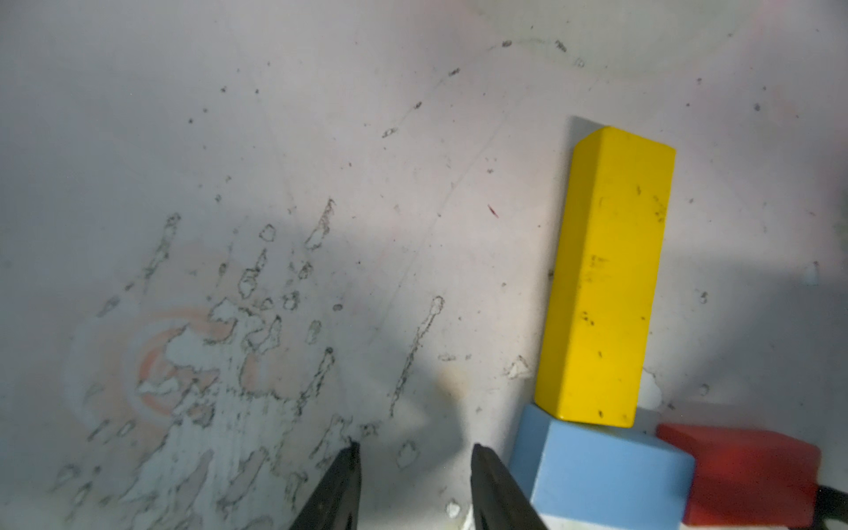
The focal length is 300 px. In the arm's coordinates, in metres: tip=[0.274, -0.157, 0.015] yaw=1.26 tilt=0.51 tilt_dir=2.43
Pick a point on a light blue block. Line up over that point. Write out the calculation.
Light blue block: at (602, 475)
Spot straight below the gripper: (414, 437)
Error right in the picture ≈ 0.059 m
Error up in the picture ≈ -0.009 m
Picture right, in the arm's axes = (cos(yaw), sin(yaw)) = (cos(1.26), sin(1.26)) = (0.306, 0.952)
Picture up, in the arm's axes = (-sin(yaw), cos(yaw)) = (-0.952, 0.306)
Move = error right × picture right + error up × picture up = 0.059 × (0.306, 0.952) + (-0.009) × (-0.952, 0.306) = (0.027, 0.053) m
Target = tip + move = (0.274, -0.157) + (0.027, 0.053) = (0.301, -0.104) m
Length of the move = √(0.027² + 0.053²) = 0.059 m
Lined up to begin with (within 0.02 m)? 0.059 ≥ 0.02, so no
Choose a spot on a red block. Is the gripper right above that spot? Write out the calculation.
Red block: at (755, 484)
Spot straight below the gripper: (414, 437)
Error right in the picture ≈ 0.117 m
Error up in the picture ≈ -0.017 m
Picture right, in the arm's axes = (cos(yaw), sin(yaw)) = (cos(1.26), sin(1.26)) = (0.306, 0.952)
Picture up, in the arm's axes = (-sin(yaw), cos(yaw)) = (-0.952, 0.306)
Move = error right × picture right + error up × picture up = 0.117 × (0.306, 0.952) + (-0.017) × (-0.952, 0.306) = (0.052, 0.106) m
Target = tip + move = (0.274, -0.157) + (0.052, 0.106) = (0.326, -0.051) m
Length of the move = √(0.052² + 0.106²) = 0.118 m
Lined up (within 0.02 m)? 0.118 ≥ 0.02, so no
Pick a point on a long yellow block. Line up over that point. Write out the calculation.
Long yellow block: at (622, 166)
Spot straight below the gripper: (414, 437)
Error right in the picture ≈ 0.066 m
Error up in the picture ≈ 0.084 m
Picture right, in the arm's axes = (cos(yaw), sin(yaw)) = (cos(1.26), sin(1.26)) = (0.306, 0.952)
Picture up, in the arm's axes = (-sin(yaw), cos(yaw)) = (-0.952, 0.306)
Move = error right × picture right + error up × picture up = 0.066 × (0.306, 0.952) + 0.084 × (-0.952, 0.306) = (-0.060, 0.089) m
Target = tip + move = (0.274, -0.157) + (-0.060, 0.089) = (0.214, -0.068) m
Length of the move = √((-0.060)² + 0.089²) = 0.107 m
Lined up to begin with (within 0.02 m)? 0.107 ≥ 0.02, so no
